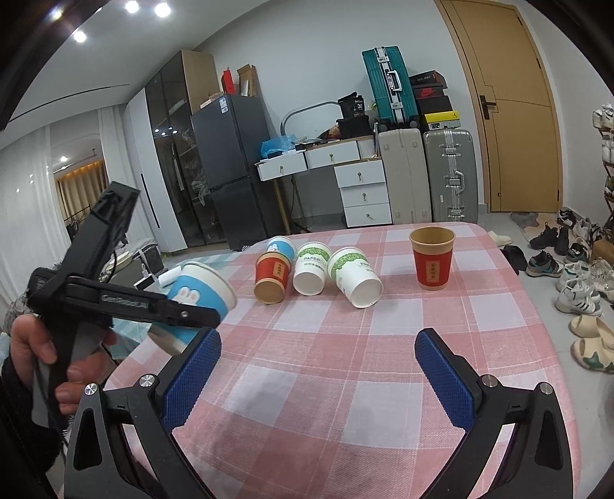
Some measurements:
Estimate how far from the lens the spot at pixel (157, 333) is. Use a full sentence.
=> Seen from the camera, the spot at pixel (157, 333) lies at a depth of 0.5 ft.
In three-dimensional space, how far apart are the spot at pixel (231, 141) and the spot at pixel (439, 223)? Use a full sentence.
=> distance from the spot at pixel (231, 141) to the spot at pixel (439, 223) is roughly 6.1 ft
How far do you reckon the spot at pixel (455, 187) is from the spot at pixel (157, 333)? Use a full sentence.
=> The Euclidean distance from the spot at pixel (455, 187) to the spot at pixel (157, 333) measures 5.7 ft.
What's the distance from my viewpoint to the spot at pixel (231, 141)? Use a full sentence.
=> In camera coordinates, the spot at pixel (231, 141) has a depth of 5.8 ft.
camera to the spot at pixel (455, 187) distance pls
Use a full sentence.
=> The camera sees the spot at pixel (455, 187) at a depth of 4.5 ft.
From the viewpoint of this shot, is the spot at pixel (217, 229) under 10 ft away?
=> yes
